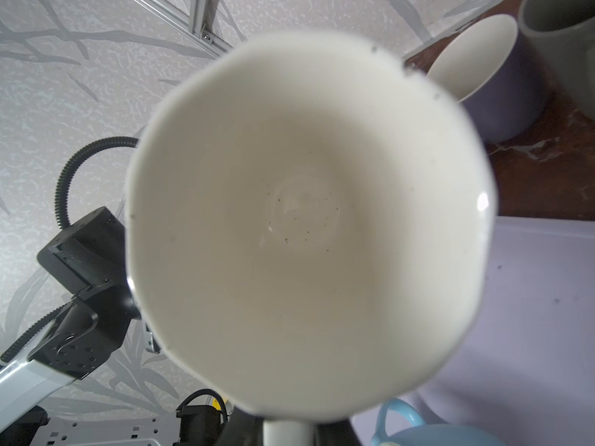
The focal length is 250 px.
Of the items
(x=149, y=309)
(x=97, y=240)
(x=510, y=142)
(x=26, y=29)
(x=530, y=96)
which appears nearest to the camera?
(x=149, y=309)

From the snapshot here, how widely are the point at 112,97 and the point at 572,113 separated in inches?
32.37

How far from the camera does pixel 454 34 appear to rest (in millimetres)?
409

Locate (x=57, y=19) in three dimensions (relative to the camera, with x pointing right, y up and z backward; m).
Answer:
(-0.546, 0.433, -0.544)

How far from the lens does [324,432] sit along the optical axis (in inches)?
2.37

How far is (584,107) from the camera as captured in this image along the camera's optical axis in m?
0.23

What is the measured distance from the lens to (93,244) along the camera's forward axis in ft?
0.72

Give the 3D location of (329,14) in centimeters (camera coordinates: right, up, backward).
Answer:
(6.2, 39.2, -51.1)

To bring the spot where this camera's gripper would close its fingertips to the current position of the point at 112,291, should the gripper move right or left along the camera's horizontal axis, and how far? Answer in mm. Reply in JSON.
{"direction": "left", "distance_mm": 188}

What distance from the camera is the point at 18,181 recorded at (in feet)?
1.74

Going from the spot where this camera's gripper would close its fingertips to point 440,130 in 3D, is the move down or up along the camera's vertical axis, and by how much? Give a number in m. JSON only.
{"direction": "up", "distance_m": 0.068}

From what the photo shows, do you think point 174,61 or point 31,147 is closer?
point 31,147

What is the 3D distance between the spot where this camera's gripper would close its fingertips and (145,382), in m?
0.81

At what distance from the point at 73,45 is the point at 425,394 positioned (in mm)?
906

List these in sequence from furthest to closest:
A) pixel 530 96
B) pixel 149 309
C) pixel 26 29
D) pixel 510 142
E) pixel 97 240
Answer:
1. pixel 26 29
2. pixel 510 142
3. pixel 530 96
4. pixel 97 240
5. pixel 149 309

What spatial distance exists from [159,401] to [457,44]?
973 millimetres

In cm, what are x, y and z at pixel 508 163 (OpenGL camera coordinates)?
(22.3, 5.9, -27.8)

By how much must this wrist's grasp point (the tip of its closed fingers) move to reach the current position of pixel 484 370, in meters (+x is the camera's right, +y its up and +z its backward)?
(0.172, -0.072, -0.138)

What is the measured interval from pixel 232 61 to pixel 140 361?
85.0 cm

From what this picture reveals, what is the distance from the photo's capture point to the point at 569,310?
0.20 metres

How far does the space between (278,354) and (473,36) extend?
1.143 feet

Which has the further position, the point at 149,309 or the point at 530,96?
the point at 530,96

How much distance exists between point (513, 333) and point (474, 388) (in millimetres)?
57

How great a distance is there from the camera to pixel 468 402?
0.23 m

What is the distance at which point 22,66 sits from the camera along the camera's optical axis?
52.4 cm

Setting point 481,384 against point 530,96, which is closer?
point 481,384

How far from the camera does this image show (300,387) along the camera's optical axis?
0.07 m
